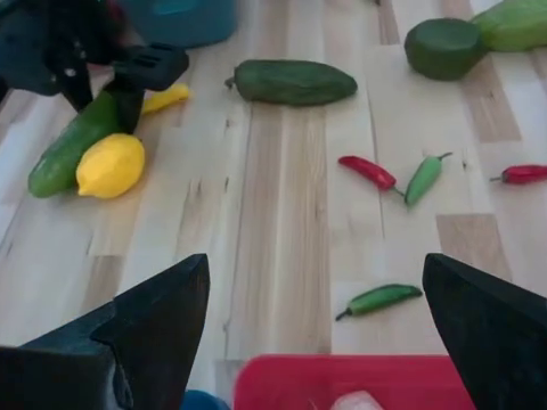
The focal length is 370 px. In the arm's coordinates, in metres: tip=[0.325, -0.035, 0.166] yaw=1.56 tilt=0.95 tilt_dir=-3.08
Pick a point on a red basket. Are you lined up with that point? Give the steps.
Red basket: pixel (285, 382)
Spot straight below the gripper: (323, 360)
Offset right in the image ≈ -0.024 m
Offset up in the image ≈ -0.006 m
Image right, in the arm's axes = (cos(yaw), sin(yaw)) = (cos(1.56), sin(1.56)) = (0.011, 1.000)
Image up, in the arm's axes = (-sin(yaw), cos(yaw)) = (-1.000, 0.011)
Move = offset right · image right + offset up · image up = -0.024 · (0.011, 1.000) + (-0.006) · (-1.000, 0.011) = (0.006, -0.024) m
New position = tip + move = (0.325, -0.035) + (0.006, -0.024) = (0.331, -0.059) m
Distance to move = √(0.006² + (-0.024)²) = 0.025 m
Lined up (within 0.02 m)? 0.025 ≥ 0.02, so no
